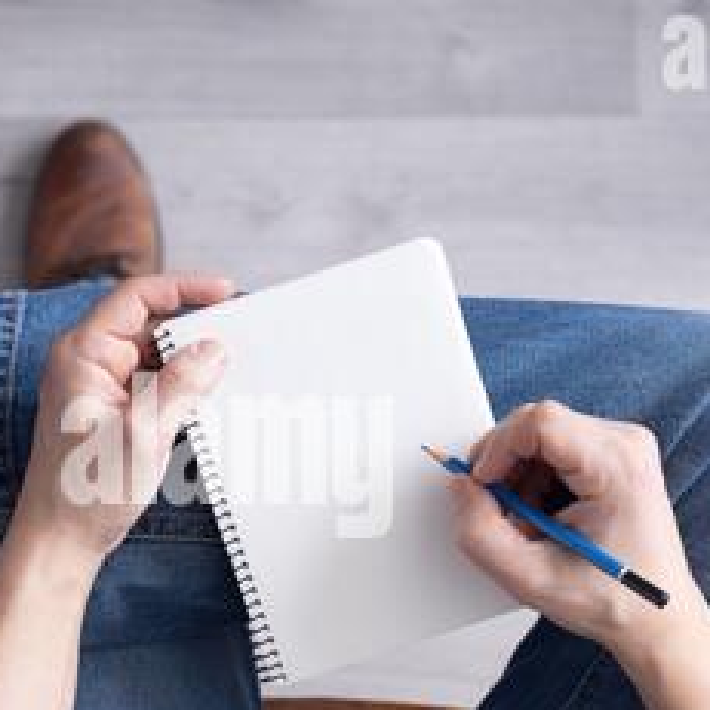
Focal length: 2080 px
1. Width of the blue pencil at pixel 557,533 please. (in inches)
0.3 in
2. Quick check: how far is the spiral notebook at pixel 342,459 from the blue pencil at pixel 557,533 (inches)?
Looks like 4.8 in.
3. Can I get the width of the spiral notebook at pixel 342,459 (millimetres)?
I'd put it at 145 mm.
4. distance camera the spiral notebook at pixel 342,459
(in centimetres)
102.7 cm or so.
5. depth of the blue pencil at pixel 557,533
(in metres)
About 0.962 m from the camera.
